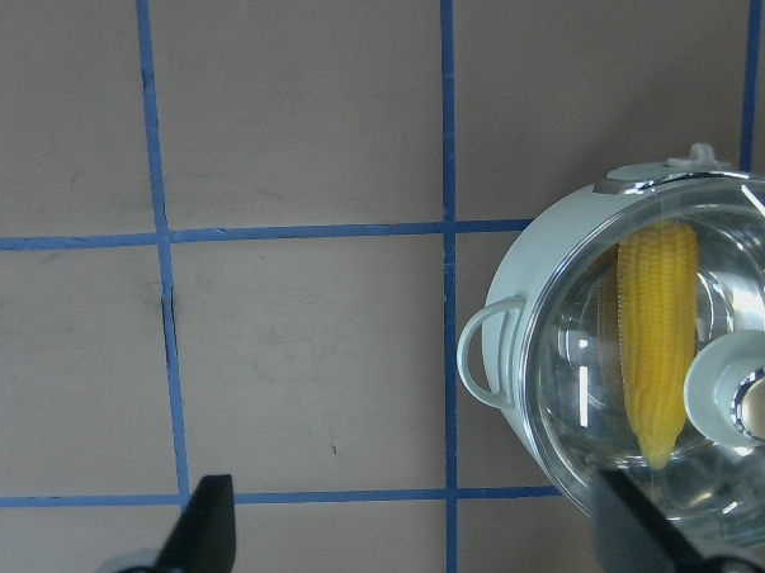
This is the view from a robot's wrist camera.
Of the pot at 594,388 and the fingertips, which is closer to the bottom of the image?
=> the fingertips
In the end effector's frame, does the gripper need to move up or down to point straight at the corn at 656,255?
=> up
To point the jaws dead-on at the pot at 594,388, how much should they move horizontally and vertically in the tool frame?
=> 16.7 cm right, 6.1 cm down
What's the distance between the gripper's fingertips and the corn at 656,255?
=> ~30.8 cm
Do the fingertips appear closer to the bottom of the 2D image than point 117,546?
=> no
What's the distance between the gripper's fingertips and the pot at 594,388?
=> ~34.0 cm
